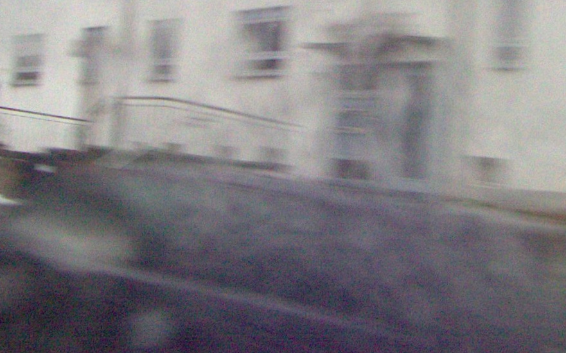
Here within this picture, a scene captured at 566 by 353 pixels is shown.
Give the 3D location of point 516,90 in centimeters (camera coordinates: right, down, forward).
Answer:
(374, -133, 999)

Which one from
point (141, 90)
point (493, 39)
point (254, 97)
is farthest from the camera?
point (141, 90)

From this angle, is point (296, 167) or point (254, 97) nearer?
point (296, 167)

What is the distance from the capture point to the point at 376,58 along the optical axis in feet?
20.3

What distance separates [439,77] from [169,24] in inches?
268

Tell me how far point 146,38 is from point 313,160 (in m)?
5.55

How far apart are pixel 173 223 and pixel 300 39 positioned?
10.2m

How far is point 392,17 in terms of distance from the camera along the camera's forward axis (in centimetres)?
622

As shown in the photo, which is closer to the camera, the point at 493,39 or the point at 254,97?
the point at 493,39

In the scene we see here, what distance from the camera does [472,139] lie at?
10392 mm

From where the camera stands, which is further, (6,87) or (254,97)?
(6,87)

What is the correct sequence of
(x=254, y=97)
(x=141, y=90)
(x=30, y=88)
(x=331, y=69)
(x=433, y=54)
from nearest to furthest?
(x=433, y=54)
(x=331, y=69)
(x=254, y=97)
(x=141, y=90)
(x=30, y=88)

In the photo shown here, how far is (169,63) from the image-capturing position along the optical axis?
1463 centimetres

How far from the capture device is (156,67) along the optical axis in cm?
1508

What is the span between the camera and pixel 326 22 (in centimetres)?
1215

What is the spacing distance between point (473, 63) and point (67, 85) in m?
10.9

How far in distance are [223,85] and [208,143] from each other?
4.10 ft

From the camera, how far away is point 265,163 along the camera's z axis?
10.8 meters

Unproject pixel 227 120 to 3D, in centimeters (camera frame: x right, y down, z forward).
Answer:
(-116, -115, 1344)

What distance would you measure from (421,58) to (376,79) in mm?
5054

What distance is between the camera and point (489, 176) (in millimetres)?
10371

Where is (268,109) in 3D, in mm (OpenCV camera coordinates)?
(-283, -1322, 12890)

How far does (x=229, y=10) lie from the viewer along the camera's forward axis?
1357cm
